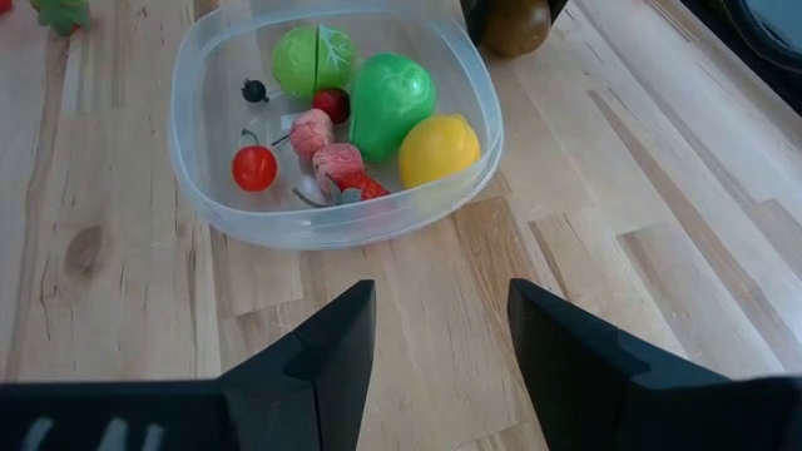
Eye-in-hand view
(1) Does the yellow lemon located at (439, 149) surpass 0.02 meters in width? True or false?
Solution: true
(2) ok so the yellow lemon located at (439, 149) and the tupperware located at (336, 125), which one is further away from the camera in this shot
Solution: That would be the tupperware.
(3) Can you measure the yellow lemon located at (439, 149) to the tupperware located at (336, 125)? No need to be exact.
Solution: It comes to 0.08 meters.
